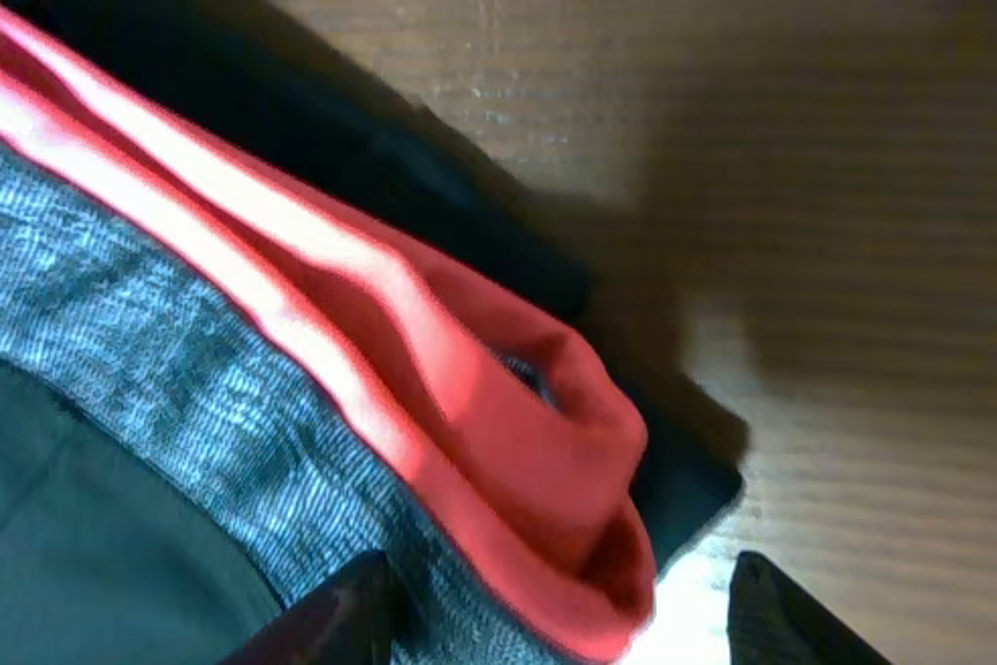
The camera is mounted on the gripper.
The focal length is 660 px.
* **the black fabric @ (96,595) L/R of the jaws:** left
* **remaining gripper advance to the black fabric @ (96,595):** 0.023 metres
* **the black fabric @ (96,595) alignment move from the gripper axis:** left 0.090 metres / down 0.022 metres
